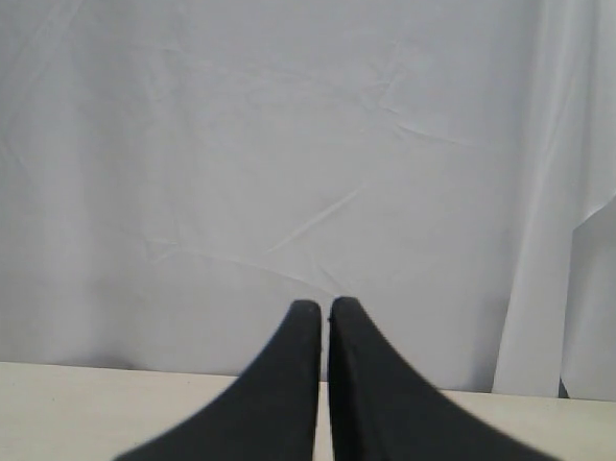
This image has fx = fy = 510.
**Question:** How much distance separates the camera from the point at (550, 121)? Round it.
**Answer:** Roughly 69 centimeters.

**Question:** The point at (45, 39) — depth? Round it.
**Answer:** The camera is 68 centimeters from the point at (45, 39).

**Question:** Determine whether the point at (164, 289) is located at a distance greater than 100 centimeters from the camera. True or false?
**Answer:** false

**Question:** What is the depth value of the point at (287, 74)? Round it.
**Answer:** About 70 centimeters.

